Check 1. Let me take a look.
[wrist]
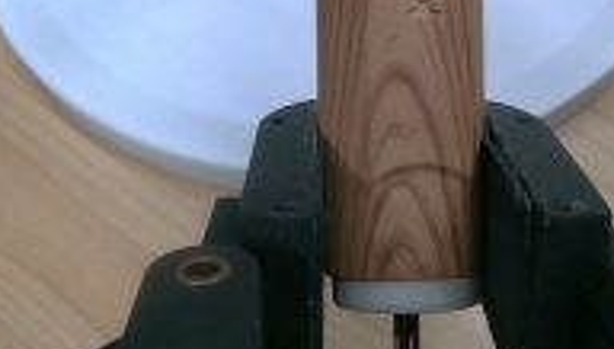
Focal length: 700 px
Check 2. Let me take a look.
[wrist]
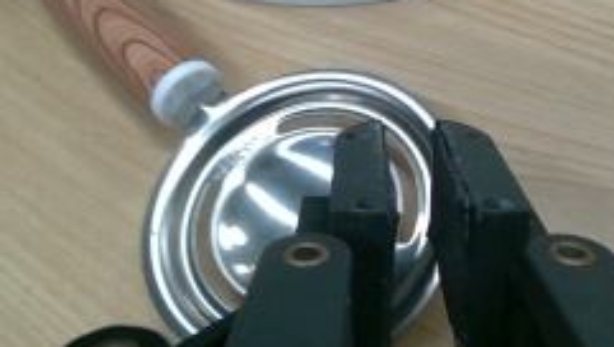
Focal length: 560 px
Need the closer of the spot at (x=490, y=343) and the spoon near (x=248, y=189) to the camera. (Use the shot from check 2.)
spot at (x=490, y=343)
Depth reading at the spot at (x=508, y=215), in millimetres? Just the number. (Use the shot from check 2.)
71
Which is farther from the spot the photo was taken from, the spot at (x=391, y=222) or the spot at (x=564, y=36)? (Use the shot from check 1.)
spot at (x=564, y=36)
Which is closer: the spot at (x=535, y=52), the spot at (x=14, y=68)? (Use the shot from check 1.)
spot at (x=535, y=52)
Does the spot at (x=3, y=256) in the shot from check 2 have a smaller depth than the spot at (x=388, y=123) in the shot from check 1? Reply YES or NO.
NO
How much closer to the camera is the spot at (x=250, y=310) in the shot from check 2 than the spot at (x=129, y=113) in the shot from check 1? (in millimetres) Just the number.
105
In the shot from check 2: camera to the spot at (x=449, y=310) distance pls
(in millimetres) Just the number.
84
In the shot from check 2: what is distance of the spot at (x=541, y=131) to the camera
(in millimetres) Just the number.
129
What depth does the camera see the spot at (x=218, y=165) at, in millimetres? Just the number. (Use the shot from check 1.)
161
